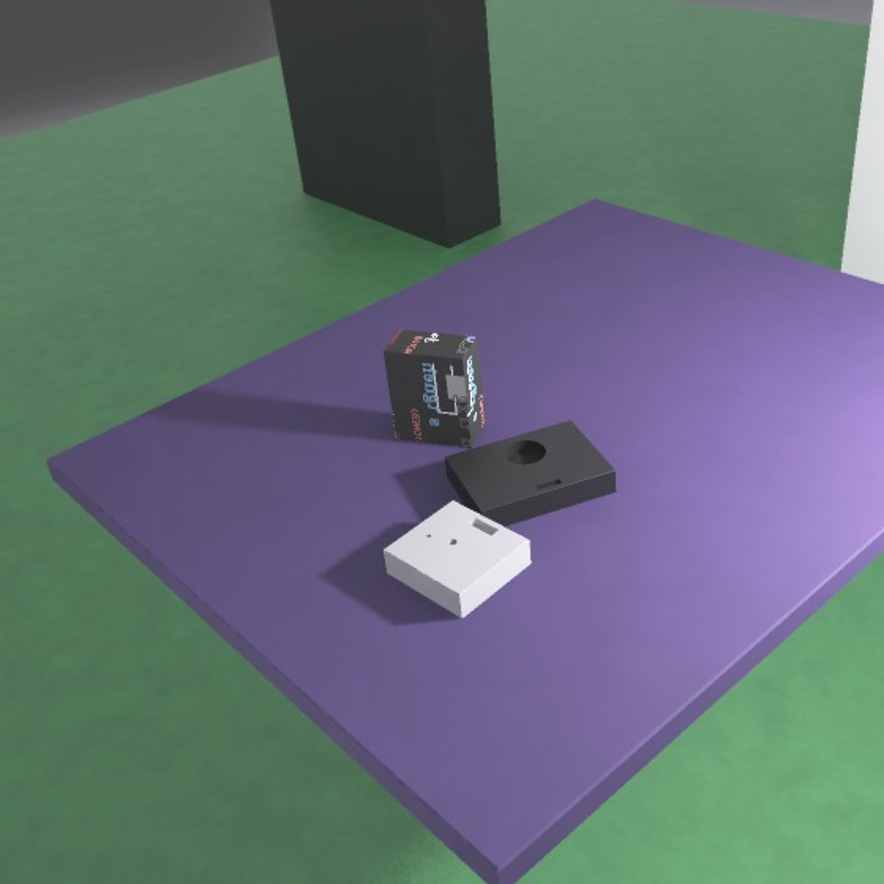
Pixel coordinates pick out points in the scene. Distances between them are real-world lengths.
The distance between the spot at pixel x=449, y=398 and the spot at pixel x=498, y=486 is 12 centimetres.
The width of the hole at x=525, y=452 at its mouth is 4 centimetres.
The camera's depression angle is 34 degrees.
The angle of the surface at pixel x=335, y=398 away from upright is 90 degrees.
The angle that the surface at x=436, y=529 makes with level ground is 0 degrees.
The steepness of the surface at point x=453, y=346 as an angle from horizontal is 0 degrees.
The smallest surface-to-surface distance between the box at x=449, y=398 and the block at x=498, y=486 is 3 centimetres.
